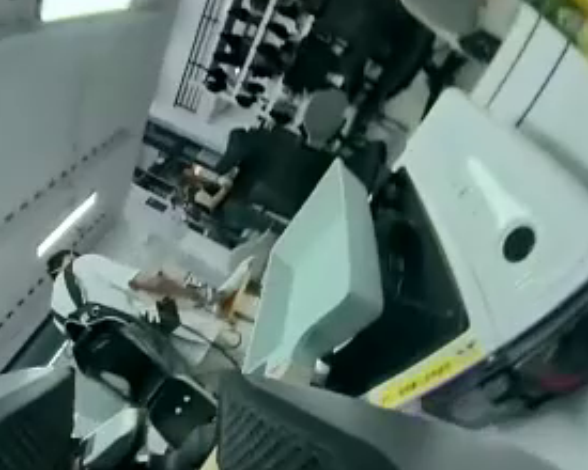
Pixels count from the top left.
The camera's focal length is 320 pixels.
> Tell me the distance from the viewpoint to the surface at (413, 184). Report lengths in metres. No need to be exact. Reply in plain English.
The camera is 0.3 m from the surface at (413, 184).
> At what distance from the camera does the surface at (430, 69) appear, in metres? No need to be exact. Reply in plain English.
It's roughly 2.0 m from the lens.
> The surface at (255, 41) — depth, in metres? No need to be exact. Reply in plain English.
Its depth is about 3.1 m.
